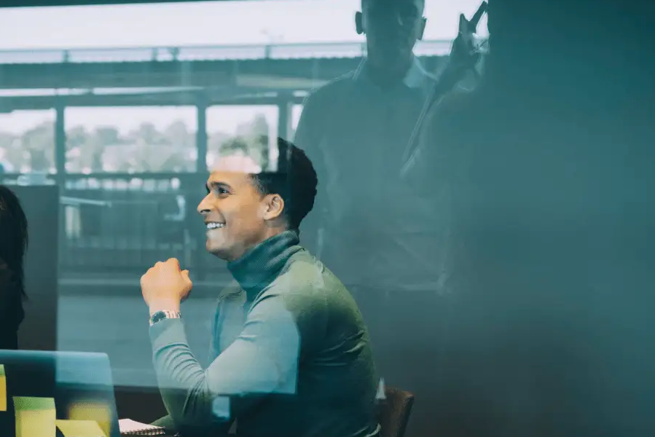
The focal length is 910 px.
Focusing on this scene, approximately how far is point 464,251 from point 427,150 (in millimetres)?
425

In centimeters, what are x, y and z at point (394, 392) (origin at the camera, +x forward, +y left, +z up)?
(272, -20, -52)

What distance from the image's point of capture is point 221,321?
293cm

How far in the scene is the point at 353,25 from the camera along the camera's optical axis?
12.0ft

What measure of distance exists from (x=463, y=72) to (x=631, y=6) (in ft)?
2.13

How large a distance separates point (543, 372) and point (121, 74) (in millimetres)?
2132

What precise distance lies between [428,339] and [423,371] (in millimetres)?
124

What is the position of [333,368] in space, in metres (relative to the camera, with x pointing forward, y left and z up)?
(2.51, -0.02, -0.41)

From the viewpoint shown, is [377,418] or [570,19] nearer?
[377,418]

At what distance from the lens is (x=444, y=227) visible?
3573 mm

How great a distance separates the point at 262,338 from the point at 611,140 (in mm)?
1711

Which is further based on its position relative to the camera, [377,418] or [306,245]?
[306,245]

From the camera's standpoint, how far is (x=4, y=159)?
4.00 meters

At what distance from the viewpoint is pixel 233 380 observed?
7.38ft

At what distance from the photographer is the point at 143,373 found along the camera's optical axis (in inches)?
144

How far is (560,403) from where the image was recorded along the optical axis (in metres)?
3.42

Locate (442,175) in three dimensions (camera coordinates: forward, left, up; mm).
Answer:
(3569, -449, 166)

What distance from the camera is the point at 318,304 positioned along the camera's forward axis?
2482mm

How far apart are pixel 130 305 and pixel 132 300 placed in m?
0.02

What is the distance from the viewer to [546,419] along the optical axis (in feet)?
11.3
